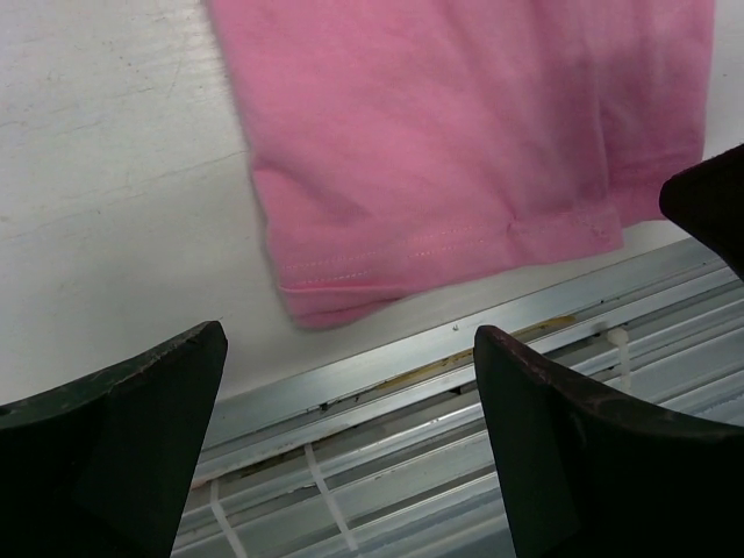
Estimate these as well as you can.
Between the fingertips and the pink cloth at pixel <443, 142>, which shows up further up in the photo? the pink cloth at pixel <443, 142>
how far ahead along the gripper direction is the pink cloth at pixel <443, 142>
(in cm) 7.3 centimeters
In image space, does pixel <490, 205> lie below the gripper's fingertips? no
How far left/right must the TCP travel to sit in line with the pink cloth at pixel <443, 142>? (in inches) right 1.4 inches
